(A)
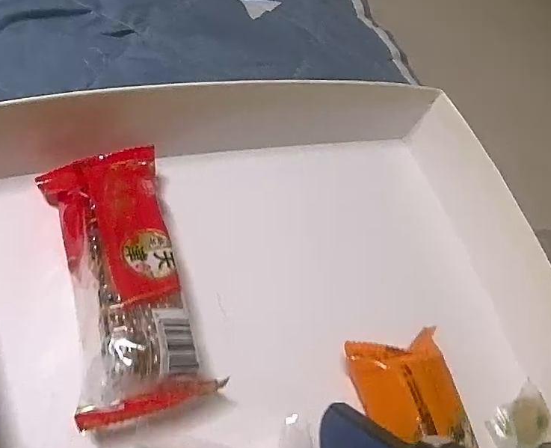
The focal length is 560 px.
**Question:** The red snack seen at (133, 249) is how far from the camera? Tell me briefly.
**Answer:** 22.8 cm, roughly.

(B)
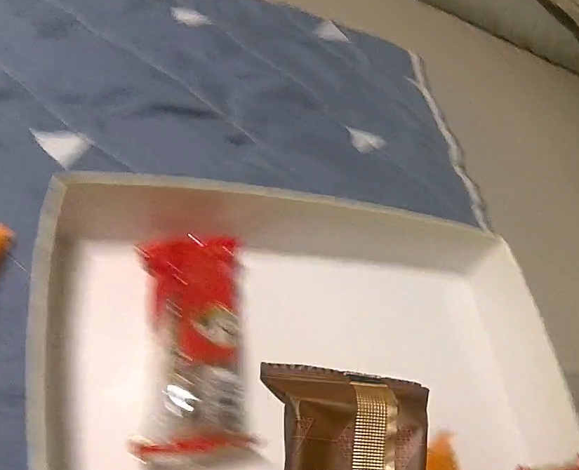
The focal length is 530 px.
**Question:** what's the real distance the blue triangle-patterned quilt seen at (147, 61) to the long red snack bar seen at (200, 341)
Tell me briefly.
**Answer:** Looks like 28.2 cm.

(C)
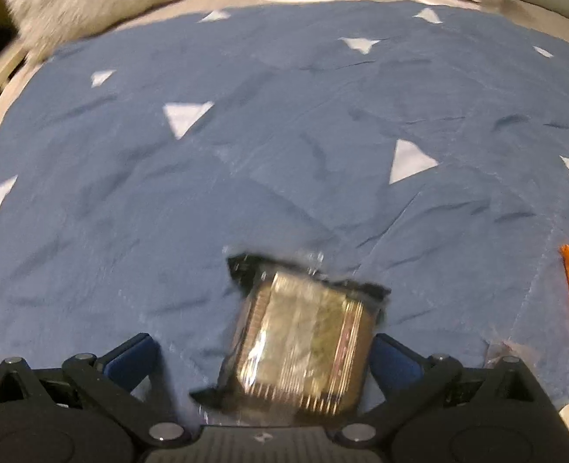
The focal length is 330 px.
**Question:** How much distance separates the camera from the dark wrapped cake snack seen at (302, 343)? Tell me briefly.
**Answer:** About 12.6 cm.

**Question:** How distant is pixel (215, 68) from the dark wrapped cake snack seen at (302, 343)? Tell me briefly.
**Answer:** Just about 24.7 cm.

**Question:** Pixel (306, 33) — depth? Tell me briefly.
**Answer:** 29.3 cm.

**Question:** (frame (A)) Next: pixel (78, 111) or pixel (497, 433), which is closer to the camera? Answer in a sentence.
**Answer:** Pixel (78, 111) is in front.

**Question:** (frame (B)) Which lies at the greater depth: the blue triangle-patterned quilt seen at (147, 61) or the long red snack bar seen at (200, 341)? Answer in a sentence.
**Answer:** That would be the blue triangle-patterned quilt.

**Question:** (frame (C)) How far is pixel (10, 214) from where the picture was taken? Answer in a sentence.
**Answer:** I'd say 18.3 cm.

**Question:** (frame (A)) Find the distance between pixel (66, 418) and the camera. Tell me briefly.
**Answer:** Estimated at 20.7 cm.

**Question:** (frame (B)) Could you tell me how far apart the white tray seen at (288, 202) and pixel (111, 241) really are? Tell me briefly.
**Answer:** Just about 10.9 cm.

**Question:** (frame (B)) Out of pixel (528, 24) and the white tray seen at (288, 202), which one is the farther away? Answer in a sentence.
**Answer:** Pixel (528, 24) sits farther back.

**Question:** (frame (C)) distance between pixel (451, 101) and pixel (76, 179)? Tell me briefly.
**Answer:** approx 29.9 cm

